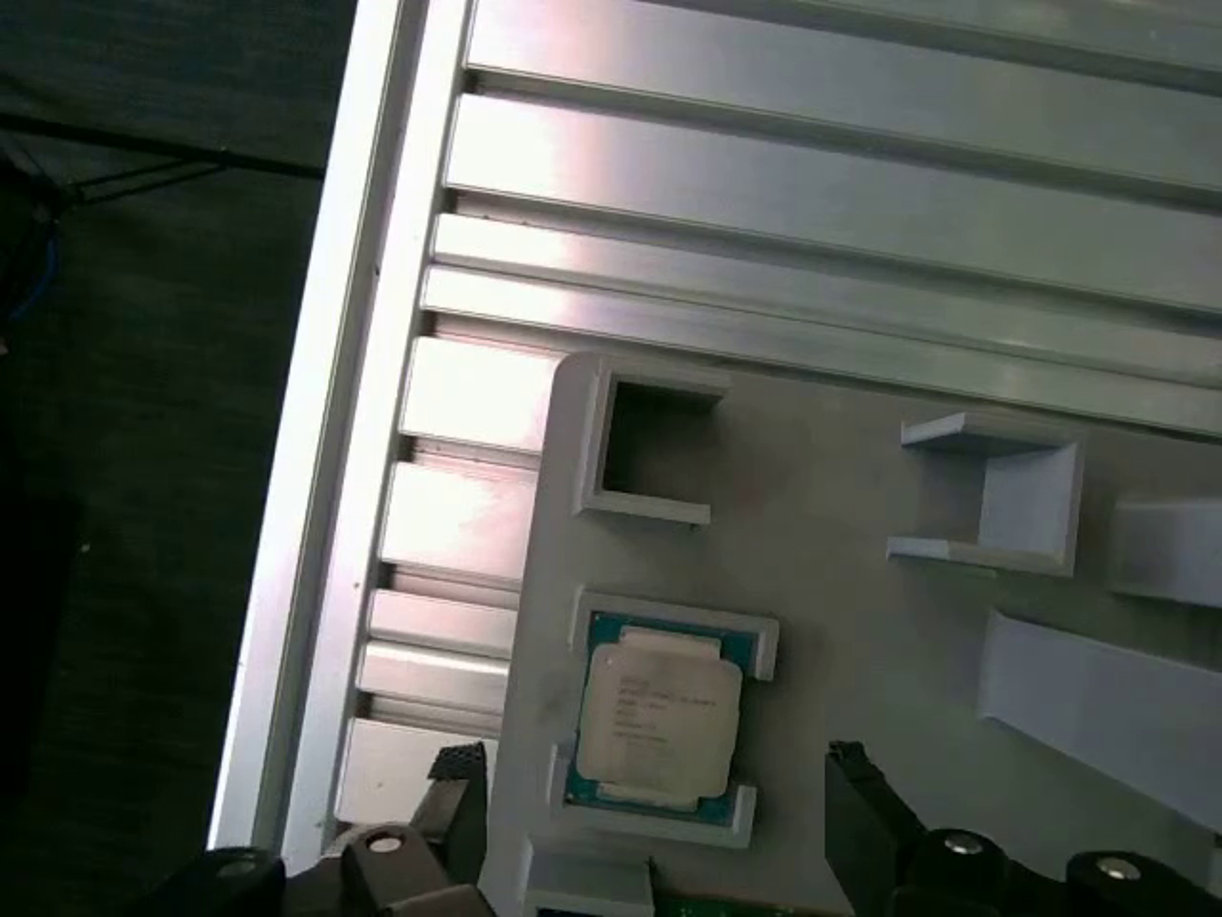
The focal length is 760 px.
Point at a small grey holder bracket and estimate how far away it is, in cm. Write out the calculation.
Pixel: (1033, 463)
Edge pixels: (979, 565), (996, 416)
Apparent span = √((996 − 979)² + (565 − 416)²) = 150 px
True span ≈ 3.8 cm
Depth = focal length × true span / apparent span = 760 × 3.8 / 150 = 19.3 cm
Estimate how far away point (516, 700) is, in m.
0.225
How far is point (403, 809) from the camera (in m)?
0.230
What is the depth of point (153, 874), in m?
1.063
